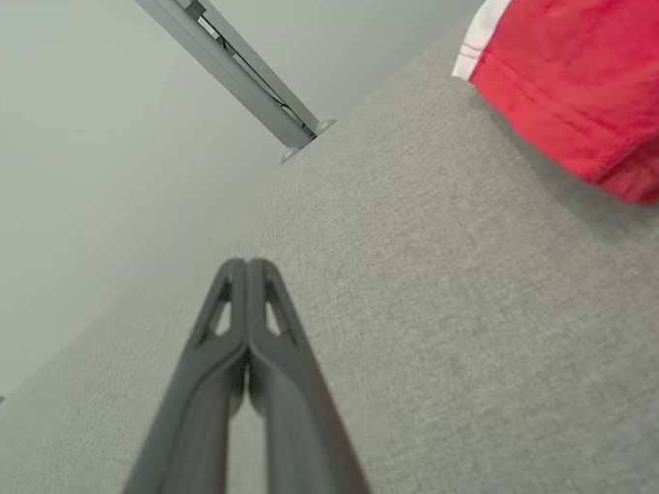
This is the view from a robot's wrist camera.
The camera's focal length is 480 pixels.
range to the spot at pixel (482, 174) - 25.1 cm.
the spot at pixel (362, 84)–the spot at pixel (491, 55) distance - 45.4 cm.
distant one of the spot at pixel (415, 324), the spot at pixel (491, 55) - The spot at pixel (491, 55).
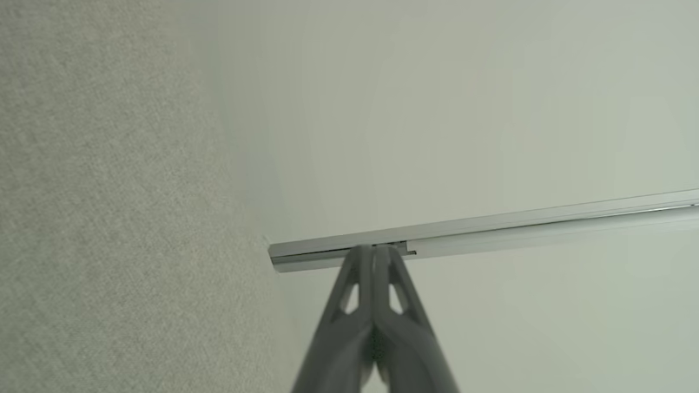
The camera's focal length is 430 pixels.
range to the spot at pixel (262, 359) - 36.4 cm.
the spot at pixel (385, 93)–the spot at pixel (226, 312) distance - 38.4 cm.
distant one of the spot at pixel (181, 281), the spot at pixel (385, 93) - The spot at pixel (385, 93).
